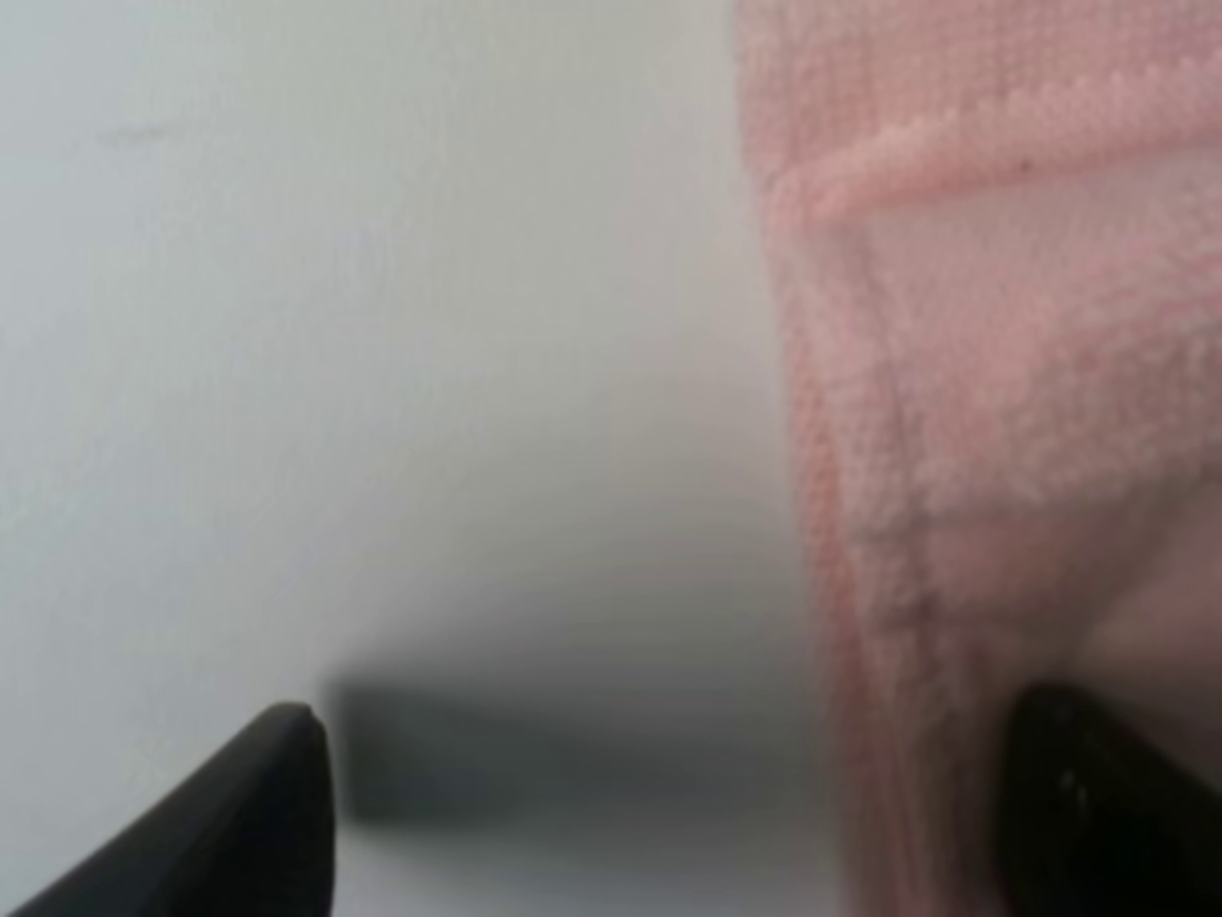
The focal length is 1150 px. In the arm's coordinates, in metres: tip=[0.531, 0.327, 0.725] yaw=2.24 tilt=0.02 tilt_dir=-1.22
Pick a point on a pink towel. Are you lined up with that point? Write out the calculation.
Pink towel: pixel (990, 172)
Going straight down, the gripper lands at: (653, 748)
Gap right in the picture ≈ 0.029 m
Gap up in the picture ≈ 0.060 m
Picture right, in the arm's axes = (cos(yaw), sin(yaw)) = (cos(2.24), sin(2.24)) = (-0.620, 0.784)
Picture up, in the arm's axes = (-sin(yaw), cos(yaw)) = (-0.784, -0.620)
Move = gap right × picture right + gap up × picture up = 0.029 × (-0.620, 0.784) + 0.060 × (-0.784, -0.620) = (-0.065, -0.014) m
New position = tip + move = (0.531, 0.327) + (-0.065, -0.014) = (0.466, 0.313) m
Length of the move = √((-0.065)² + (-0.014)²) = 0.066 m
Lined up (within 0.02 m)? 0.066 ≥ 0.02, so no
